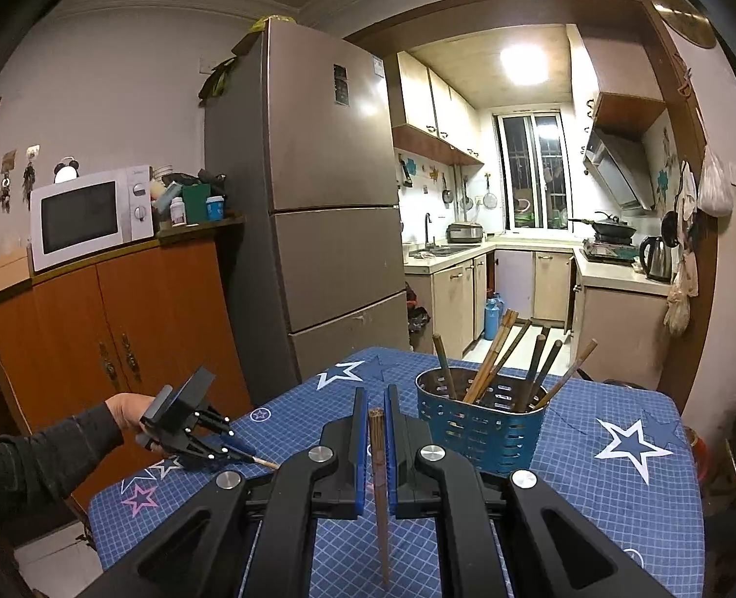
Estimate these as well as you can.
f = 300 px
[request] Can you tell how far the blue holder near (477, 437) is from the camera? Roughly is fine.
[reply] 0.27 m from the camera.
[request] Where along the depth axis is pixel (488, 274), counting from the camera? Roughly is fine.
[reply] 2.70 m or so.
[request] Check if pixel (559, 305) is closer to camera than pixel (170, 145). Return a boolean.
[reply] false
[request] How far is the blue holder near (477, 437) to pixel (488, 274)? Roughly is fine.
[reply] approx 2.66 m
